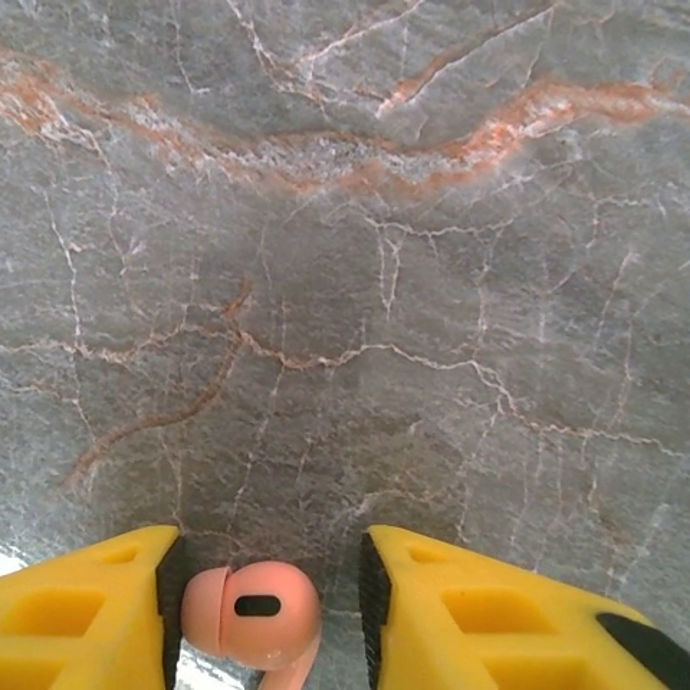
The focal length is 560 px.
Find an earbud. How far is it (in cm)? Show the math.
Position in the image: (255, 614)
Endpoints: (183, 626), (319, 626)
Span in pixels = 319 - 183 = 136 px
Actual span ≈ 2.1 cm
Distance from the camera = focal length × actual span / span in pixels = 560 × 2.1 / 136 = 8.6 cm
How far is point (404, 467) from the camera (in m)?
0.092
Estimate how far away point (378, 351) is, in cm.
9.1
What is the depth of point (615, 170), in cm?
8.7
